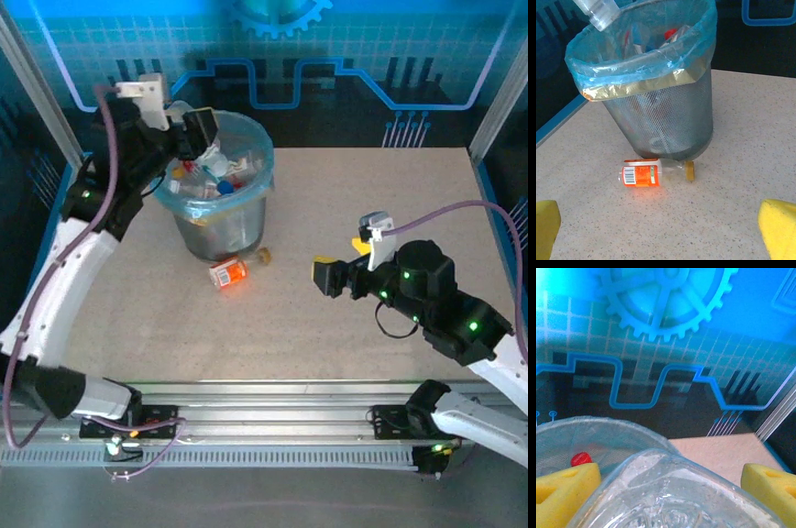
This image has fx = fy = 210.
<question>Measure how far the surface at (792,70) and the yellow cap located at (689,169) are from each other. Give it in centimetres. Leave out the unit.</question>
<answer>41.2</answer>
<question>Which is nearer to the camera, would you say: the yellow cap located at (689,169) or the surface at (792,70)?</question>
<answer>yellow cap located at (689,169)</answer>
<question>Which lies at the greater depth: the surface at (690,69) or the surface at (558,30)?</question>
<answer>surface at (558,30)</answer>
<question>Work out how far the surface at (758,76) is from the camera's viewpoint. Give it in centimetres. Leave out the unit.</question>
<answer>64.0</answer>
